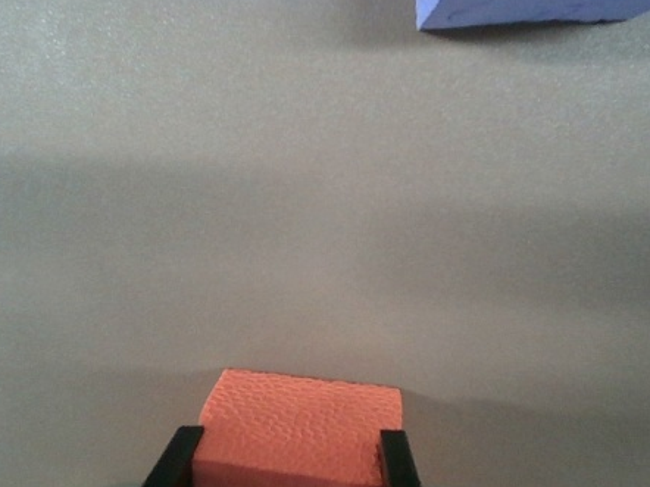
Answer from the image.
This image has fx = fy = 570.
What distance separates the point at <150, 174> from the camera?
18.4 centimeters.
Where along the depth axis is the point at <462, 86>, counting from the camera?
17.2 centimeters.
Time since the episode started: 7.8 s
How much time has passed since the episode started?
7.8 s
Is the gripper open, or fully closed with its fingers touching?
Open, with its fingers apart
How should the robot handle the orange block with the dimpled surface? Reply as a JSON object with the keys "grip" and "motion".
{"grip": "hold it by opposite sides with gentle, even pressure", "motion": "lift straight up slowly and set it down flat"}
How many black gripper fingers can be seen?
Two
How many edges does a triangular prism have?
Nine
Depth of the orange block at <293, 470> from the viewer?
13.4 centimeters.
